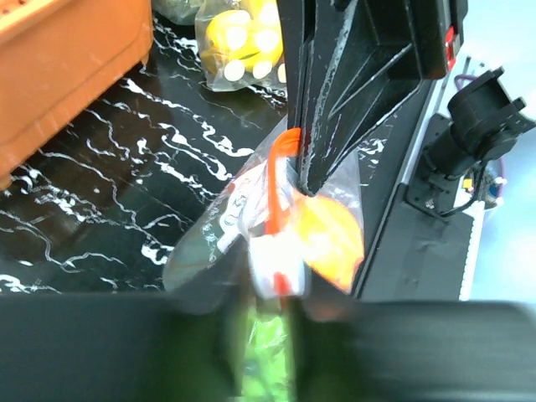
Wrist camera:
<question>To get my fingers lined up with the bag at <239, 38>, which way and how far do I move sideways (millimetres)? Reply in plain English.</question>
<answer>My estimate is 39 millimetres to the left.</answer>
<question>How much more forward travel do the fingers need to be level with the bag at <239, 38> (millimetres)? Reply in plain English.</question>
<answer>About 353 millimetres, forward only.</answer>
